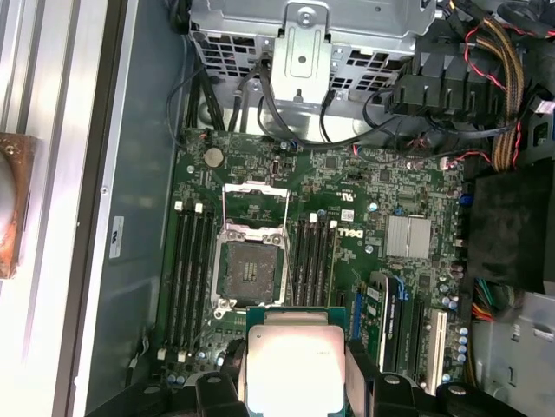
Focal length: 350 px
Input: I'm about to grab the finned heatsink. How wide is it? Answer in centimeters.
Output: 4 cm
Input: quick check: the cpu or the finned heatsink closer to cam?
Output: the cpu
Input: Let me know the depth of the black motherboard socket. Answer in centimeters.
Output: 35 cm
